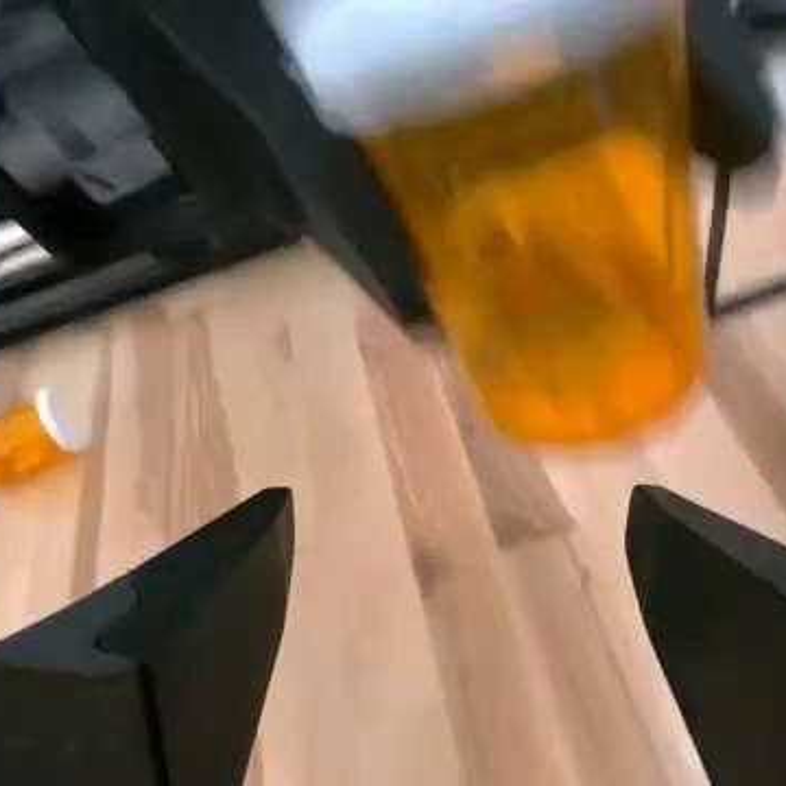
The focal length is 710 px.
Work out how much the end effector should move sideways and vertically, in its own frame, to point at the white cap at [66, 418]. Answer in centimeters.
left by 22.7; down by 11.9
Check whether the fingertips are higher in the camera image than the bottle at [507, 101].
no
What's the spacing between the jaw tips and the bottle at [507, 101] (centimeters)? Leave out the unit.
6.0
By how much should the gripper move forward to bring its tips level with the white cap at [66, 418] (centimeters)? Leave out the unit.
32.9
